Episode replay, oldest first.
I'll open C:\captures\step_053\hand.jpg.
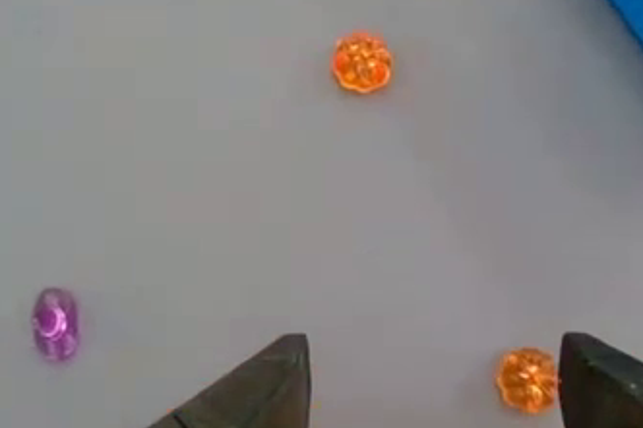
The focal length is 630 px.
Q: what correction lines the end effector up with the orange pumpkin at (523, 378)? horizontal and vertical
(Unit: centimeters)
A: right by 4.2, then down by 6.7
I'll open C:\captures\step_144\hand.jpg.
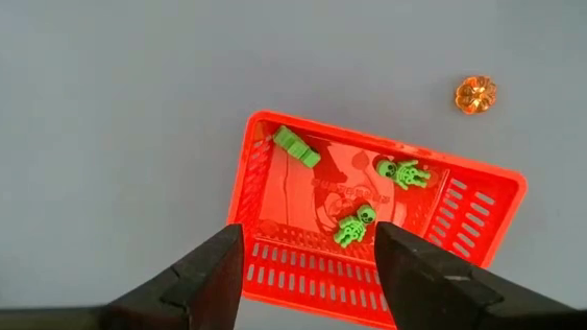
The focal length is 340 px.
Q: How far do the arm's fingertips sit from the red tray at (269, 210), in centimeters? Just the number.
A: 13.5
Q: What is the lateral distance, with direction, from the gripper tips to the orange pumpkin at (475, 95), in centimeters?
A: right by 11.3
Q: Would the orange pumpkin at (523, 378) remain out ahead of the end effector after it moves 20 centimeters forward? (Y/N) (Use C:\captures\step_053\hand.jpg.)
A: N.
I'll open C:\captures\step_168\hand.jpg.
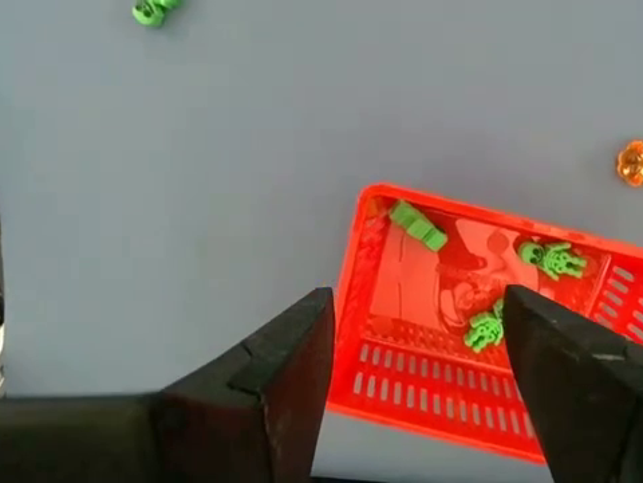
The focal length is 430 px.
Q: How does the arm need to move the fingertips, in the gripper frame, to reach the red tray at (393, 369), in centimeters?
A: left by 0.2, then down by 9.4, then forward by 10.2
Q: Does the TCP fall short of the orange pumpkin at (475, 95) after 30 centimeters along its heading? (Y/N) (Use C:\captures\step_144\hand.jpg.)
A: N.
